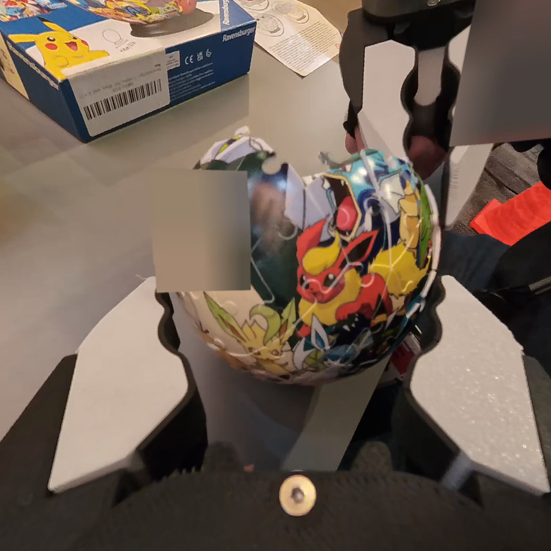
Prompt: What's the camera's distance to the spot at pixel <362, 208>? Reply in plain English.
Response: The distance from the camera to the spot at pixel <362, 208> comes out to 3.6 in.

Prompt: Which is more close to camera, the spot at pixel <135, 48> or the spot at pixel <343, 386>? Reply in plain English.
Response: Checking the spot at pixel <135, 48> against the spot at pixel <343, 386>, the one with less depth is the spot at pixel <343, 386>.

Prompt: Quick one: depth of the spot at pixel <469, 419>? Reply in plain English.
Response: The spot at pixel <469, 419> is at a depth of 2.3 in.

